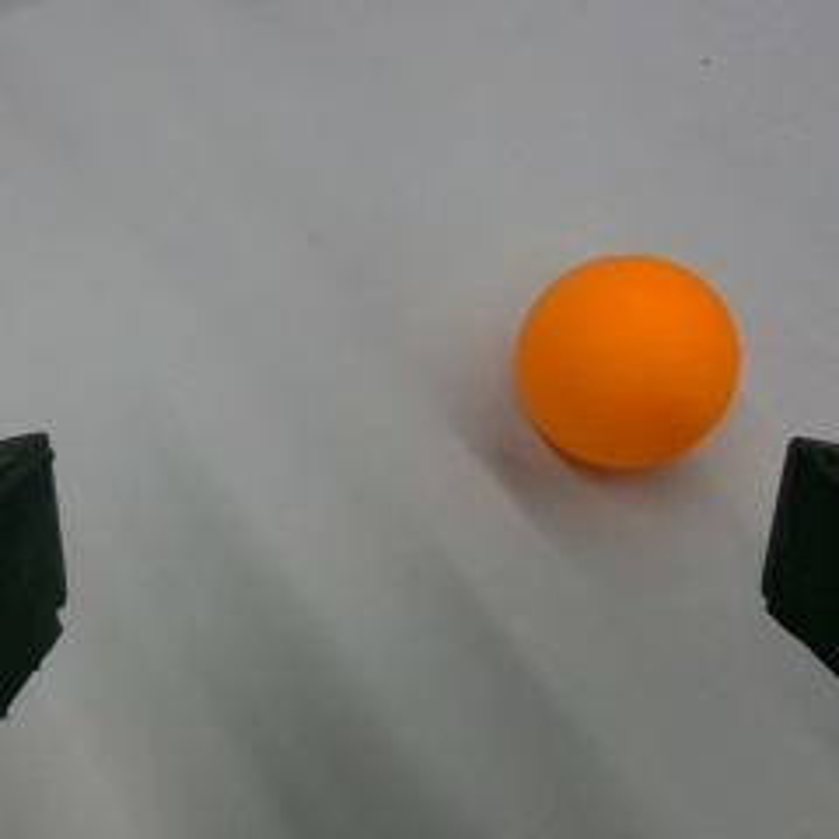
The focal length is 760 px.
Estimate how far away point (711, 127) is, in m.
0.195
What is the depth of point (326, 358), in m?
0.161
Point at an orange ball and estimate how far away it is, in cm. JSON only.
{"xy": [630, 340], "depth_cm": 12.6}
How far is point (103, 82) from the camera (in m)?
0.194
